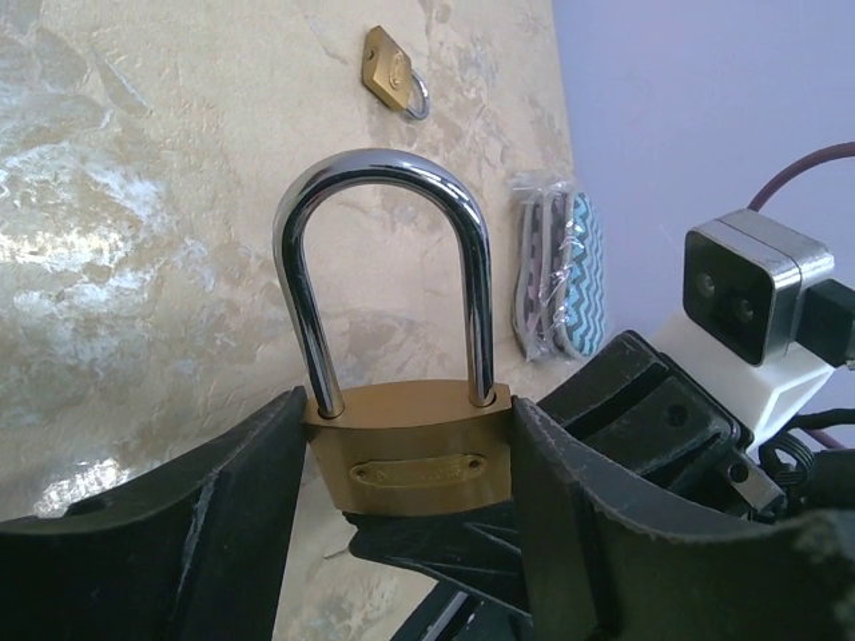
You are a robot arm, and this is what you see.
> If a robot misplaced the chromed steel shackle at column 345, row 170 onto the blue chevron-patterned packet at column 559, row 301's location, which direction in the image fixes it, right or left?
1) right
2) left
2)
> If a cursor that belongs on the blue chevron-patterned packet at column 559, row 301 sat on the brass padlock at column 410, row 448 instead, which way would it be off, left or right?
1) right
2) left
2)
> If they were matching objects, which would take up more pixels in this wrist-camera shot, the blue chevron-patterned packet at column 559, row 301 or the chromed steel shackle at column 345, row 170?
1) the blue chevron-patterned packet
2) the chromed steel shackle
2)
